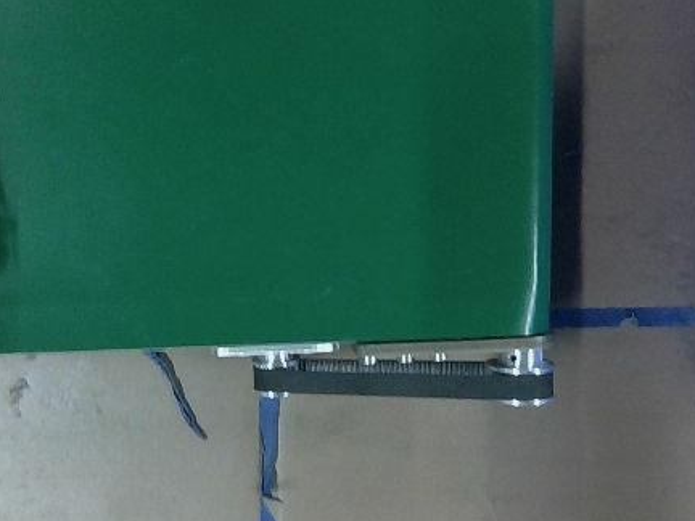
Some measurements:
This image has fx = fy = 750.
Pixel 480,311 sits 0.292 m from the camera.
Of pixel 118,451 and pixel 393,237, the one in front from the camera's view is pixel 393,237.
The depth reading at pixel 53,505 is 0.352 m.
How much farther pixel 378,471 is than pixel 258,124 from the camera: 0.086 m.
